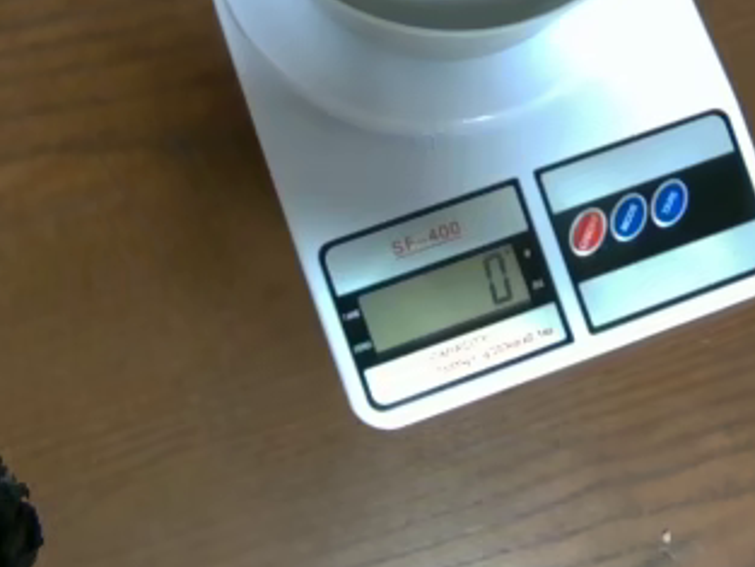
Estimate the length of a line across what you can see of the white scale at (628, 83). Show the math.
Real size ≈ 15.0 cm
Opposite edges: (268, 162), (695, 9)
Size in the image = √((695 - 268)² + (162 - 9)²) = 454 px
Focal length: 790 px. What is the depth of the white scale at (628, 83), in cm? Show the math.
Depth = focal length · real size / size in the image = 790 · 15.0 / 454 = 26.1 cm
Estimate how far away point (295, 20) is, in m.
0.24
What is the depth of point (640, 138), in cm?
25.4
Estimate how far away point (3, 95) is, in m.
0.27
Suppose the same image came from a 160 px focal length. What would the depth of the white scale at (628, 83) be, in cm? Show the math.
Depth = focal length · real size / size in the image = 160 · 15.0 / 454 = 5.3 cm
